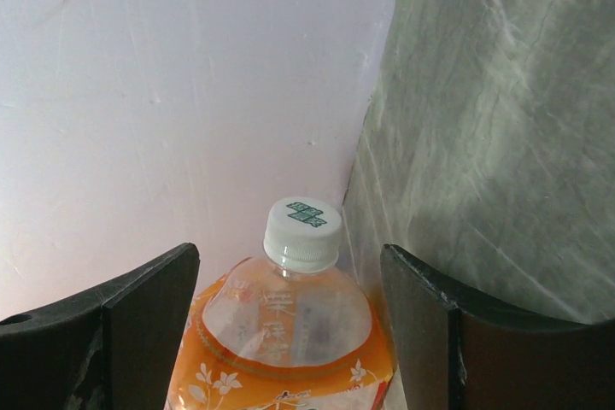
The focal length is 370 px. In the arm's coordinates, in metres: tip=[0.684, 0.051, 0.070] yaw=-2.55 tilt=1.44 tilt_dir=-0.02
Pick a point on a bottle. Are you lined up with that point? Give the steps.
Bottle: at (284, 348)
Going straight down, the gripper lands at: (290, 249)
Gap right in the image ≈ 0.009 m
Gap up in the image ≈ -0.039 m
Image right, in the arm's axes = (cos(yaw), sin(yaw)) = (cos(-2.55), sin(-2.55)) = (-0.830, -0.558)
Image up, in the arm's axes = (-sin(yaw), cos(yaw)) = (0.558, -0.830)
Move = gap right × image right + gap up × image up = 0.009 × (-0.830, -0.558) + (-0.039) × (0.558, -0.830) = (-0.029, 0.027) m
Goal = tip + move = (0.684, 0.051) + (-0.029, 0.027) = (0.655, 0.078) m
Length of the move = √((-0.029)² + 0.027²) = 0.040 m
Lined up (within 0.02 m)? 0.040 ≥ 0.02, so no
